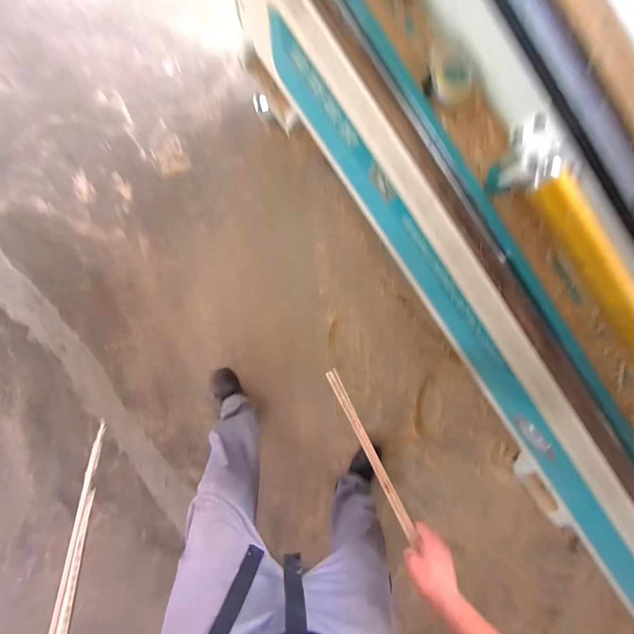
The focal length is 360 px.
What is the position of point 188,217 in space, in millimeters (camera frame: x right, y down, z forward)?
(-413, -319, 1151)

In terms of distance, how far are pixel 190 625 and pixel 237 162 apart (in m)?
1.14

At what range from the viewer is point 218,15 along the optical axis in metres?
1.09

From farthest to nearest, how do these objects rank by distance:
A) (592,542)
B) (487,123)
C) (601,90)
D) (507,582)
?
(507,582), (592,542), (487,123), (601,90)

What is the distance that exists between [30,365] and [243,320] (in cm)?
71.7

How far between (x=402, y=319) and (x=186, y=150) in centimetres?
88.5

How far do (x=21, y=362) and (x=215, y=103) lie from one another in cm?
104.9

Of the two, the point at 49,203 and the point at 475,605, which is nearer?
the point at 49,203

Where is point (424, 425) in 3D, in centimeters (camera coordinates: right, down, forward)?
(36.6, 37.1, 122.3)

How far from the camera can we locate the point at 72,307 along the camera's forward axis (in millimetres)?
1130

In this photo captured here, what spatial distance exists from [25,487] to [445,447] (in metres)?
1.50

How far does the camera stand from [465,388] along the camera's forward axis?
120.7cm

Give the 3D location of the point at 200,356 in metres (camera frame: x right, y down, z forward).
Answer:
(-0.386, 0.130, 1.186)

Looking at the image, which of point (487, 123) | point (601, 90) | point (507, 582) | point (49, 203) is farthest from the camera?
point (507, 582)

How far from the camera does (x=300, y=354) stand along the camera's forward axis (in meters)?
1.22

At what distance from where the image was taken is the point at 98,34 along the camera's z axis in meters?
1.10

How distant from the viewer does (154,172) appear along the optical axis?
44.42 inches

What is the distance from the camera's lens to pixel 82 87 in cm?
109.6

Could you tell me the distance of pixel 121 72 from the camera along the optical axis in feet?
3.61

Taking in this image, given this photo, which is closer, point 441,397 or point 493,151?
point 493,151

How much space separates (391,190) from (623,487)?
27.48 inches

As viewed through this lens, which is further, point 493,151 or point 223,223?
point 223,223

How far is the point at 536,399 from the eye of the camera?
0.76m
